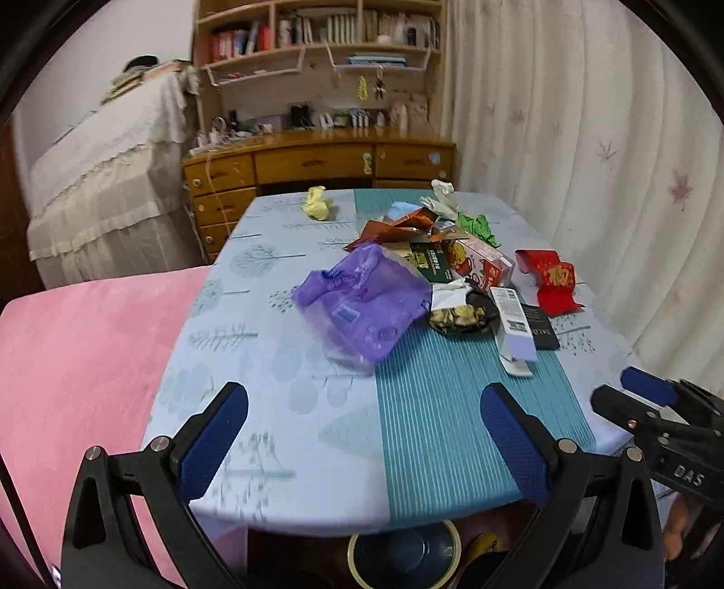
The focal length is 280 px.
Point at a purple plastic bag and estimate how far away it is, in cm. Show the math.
Pixel: (366, 303)
Edges: (327, 269), (400, 338)
Size in the image = √((400 − 327)² + (338 − 269)²) = 100 px
True size ≈ 10.3 cm
Depth = focal length × true size / size in the image = 280 × 10.3 / 100 = 28.8 cm
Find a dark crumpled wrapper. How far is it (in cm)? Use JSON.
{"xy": [459, 314], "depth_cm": 28.2}
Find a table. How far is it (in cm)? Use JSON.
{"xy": [289, 389], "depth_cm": 25.7}
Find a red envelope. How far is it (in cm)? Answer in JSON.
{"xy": [551, 281], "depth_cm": 34.1}
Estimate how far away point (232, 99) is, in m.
1.10
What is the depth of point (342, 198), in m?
0.61
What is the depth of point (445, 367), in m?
0.28
